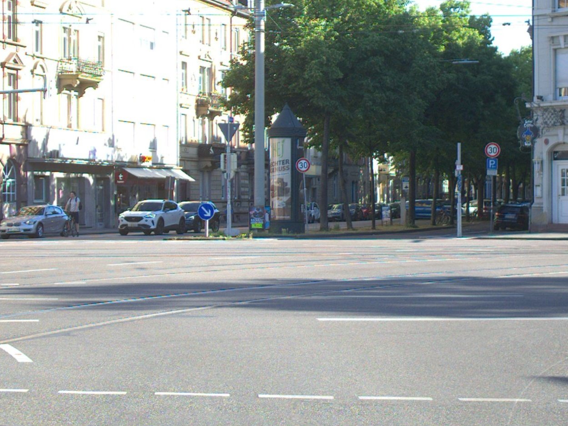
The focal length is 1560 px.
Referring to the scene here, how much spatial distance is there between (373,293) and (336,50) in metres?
46.1

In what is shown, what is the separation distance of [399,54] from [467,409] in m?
59.8

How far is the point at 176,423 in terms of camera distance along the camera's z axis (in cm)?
965

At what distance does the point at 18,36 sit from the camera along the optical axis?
73986 millimetres

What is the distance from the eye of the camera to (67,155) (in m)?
79.0

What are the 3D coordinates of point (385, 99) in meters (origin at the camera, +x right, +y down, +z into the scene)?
(4.46, -4.96, 68.48)

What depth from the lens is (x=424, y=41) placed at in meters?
69.7

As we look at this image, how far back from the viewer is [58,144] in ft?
256

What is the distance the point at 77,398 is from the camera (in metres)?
10.6

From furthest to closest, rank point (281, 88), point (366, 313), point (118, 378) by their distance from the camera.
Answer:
1. point (281, 88)
2. point (366, 313)
3. point (118, 378)

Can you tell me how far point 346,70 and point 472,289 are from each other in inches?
1807

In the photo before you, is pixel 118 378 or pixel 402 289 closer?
pixel 118 378

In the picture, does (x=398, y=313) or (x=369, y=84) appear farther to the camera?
(x=369, y=84)

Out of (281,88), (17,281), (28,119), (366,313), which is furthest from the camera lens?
(28,119)

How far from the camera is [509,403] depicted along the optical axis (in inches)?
429

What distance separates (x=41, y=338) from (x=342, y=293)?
6.72 meters

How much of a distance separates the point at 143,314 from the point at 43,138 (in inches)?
2360

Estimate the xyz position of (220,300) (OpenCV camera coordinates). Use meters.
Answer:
(-0.79, 1.09, 19.52)

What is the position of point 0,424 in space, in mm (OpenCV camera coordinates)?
(-1717, 1272, 9403)

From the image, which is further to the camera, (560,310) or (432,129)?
(432,129)

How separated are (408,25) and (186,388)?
59009 millimetres

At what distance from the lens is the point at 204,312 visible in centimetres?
1759

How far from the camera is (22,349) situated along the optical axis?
13.6 m
